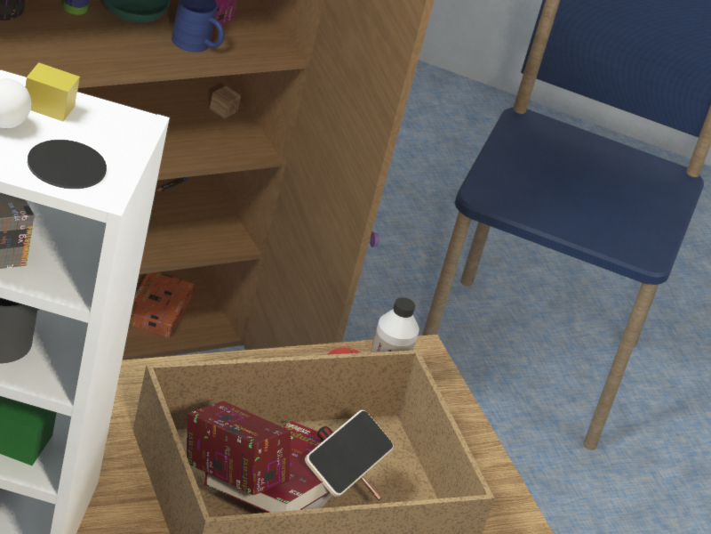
Q1. How far is the phone @ (349, 453) located from the block @ (51, 92) (meters)?
A1. ~0.71 m

Q2. Please determine how far apart the spot at (211, 141) and the coaster @ (67, 164) are. [meters]
A2. ~1.80 m

Q3. how far apart the spot at (28, 376) and the box @ (238, 447)
[meters]
A3. ~0.34 m

Q4. Between the spot at (379, 522) and the coaster @ (67, 164), which is nearer the lens?
A4. the coaster @ (67, 164)

Q5. What's the distance from my viewpoint to the block @ (51, 92) (meters)?
A5. ~2.58 m

